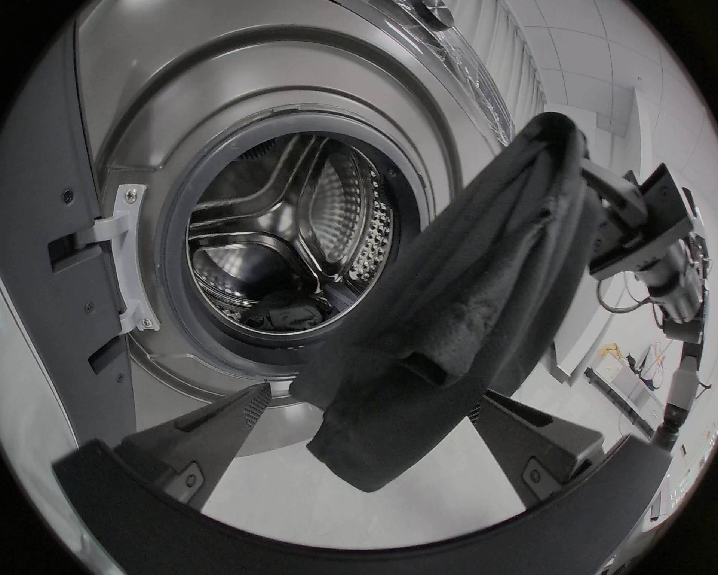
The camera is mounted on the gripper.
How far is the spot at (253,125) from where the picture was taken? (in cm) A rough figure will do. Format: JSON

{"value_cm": 10}

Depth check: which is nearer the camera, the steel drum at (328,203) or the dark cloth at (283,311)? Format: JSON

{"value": "dark cloth"}

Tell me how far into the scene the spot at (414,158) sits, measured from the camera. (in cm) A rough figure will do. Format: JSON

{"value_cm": 19}

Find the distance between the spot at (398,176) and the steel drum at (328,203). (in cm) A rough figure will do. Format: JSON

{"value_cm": 30}

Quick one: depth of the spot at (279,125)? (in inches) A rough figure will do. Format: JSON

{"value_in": 4}

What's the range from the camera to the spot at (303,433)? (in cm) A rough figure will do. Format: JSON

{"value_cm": 37}

